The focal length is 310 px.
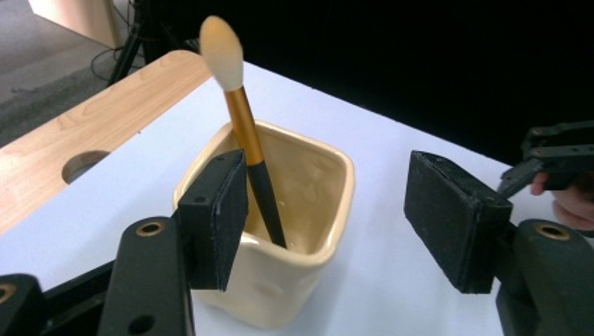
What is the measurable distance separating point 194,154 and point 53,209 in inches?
4.80

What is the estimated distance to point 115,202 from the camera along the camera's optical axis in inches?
10.11

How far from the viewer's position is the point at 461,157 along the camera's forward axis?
0.39m

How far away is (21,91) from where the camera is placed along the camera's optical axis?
1248 millimetres

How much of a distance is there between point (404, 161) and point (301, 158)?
0.20m

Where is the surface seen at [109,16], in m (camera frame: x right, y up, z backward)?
(-0.899, 0.732, -1.448)

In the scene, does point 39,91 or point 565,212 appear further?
point 39,91

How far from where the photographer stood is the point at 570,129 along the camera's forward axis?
0.22 meters

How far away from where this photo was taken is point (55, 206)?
0.24 metres

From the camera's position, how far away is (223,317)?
8.41 inches

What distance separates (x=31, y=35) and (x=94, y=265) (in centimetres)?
189.8

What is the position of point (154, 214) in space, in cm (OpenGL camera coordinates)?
(-12.1, -4.0, -25.7)

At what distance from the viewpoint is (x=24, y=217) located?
0.25 m

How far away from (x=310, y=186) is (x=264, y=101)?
0.682ft

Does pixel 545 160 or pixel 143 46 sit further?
pixel 143 46

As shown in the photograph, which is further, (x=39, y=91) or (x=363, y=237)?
(x=39, y=91)

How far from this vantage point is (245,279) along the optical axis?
0.520 feet
